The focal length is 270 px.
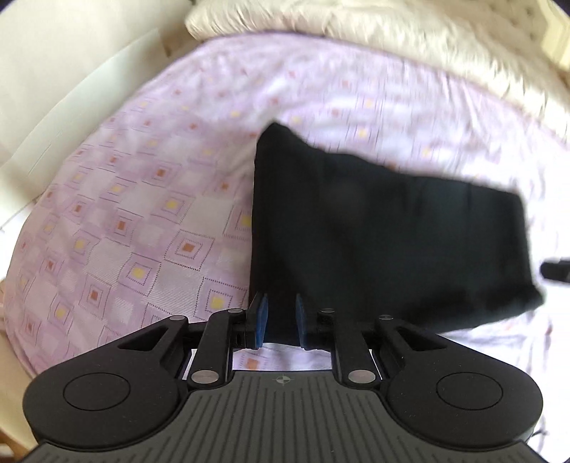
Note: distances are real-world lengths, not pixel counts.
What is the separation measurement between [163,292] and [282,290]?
0.368 ft

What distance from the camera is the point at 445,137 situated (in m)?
0.33

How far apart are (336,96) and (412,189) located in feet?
0.70

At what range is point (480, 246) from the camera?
22.0 cm

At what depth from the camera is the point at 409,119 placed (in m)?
0.34

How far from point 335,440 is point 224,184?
27.0cm

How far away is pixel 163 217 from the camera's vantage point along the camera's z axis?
0.26 m

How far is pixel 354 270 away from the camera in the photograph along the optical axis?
213 mm

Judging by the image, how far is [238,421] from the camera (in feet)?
0.15

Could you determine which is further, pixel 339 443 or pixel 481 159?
pixel 481 159

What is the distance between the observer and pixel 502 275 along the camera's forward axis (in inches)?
8.20

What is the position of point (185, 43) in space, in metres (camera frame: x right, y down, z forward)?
(-0.598, -1.155, 1.160)

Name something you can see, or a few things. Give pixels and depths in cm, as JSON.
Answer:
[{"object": "lilac patterned bedsheet", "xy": [143, 199], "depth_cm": 26.9}]

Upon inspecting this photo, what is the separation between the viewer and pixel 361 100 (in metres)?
0.36

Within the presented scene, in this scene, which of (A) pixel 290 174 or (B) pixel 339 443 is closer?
(B) pixel 339 443

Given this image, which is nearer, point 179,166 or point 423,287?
point 423,287

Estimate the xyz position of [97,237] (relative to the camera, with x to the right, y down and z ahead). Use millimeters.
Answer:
(-214, -2, 244)

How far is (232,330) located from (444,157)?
35.5cm
